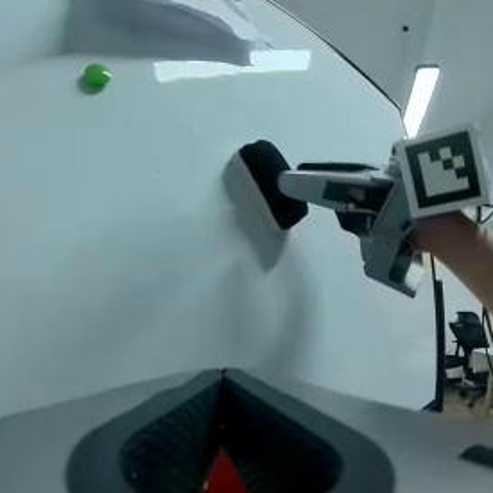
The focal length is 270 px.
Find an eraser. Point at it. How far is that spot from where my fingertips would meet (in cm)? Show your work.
Where the fingertips would meet: at (237, 361), depth ≈ 11.0 cm
Eraser: at (266, 180), depth ≈ 31.1 cm
Ahead = object depth − fingertip depth = 31.1 − 11.0 = 20.1 cm
Right of the fingertips ≈ 4.8 cm
Down from the fingertips ≈ -12.0 cm
Straight-line distance = √(ahead² + right² + down²) = √(20.1² + 4.8² + (-12.0)²) = 23.9 cm
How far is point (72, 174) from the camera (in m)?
0.236
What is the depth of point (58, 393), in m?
0.189
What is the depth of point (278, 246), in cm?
33.6
